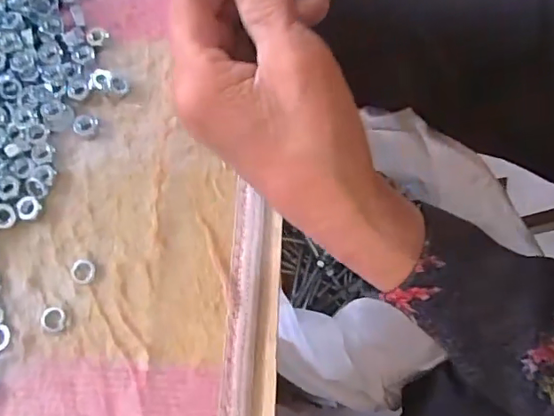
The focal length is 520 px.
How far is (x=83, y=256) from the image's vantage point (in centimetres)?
28.8

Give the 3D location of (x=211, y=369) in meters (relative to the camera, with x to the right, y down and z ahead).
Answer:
(-0.033, 0.082, 0.264)

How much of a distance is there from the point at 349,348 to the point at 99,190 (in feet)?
0.70

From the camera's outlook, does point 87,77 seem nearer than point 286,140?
No

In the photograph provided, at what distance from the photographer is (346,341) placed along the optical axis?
1.280ft

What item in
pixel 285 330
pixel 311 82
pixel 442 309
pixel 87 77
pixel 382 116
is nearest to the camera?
pixel 311 82

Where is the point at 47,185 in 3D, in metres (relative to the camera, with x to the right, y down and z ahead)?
(-0.131, -0.013, 0.296)

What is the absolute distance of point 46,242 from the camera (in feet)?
0.95

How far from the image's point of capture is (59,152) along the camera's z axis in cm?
30.5

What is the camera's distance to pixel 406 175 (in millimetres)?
449

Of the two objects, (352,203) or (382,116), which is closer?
(352,203)

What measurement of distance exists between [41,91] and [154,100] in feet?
0.22

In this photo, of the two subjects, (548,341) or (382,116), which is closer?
(548,341)

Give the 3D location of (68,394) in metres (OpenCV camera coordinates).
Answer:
(-0.105, 0.094, 0.262)

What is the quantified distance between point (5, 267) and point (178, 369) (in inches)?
4.41

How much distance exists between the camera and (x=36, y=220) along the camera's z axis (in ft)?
0.96

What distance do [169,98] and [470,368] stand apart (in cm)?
22.3

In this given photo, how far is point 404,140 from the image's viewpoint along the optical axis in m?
0.46

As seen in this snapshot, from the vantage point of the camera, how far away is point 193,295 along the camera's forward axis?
0.913ft

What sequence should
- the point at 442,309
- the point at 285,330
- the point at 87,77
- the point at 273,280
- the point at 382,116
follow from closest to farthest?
the point at 442,309 → the point at 273,280 → the point at 87,77 → the point at 285,330 → the point at 382,116

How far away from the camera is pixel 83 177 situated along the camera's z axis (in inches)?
11.86

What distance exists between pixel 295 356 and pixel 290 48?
0.24 metres

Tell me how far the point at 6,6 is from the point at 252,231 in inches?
8.06
